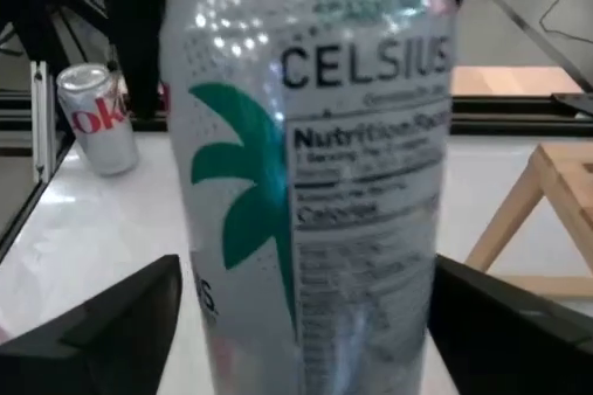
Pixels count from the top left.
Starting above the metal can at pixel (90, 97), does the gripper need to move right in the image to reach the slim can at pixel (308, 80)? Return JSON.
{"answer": "yes"}

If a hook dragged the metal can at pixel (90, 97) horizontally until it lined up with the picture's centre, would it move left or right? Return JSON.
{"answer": "right"}

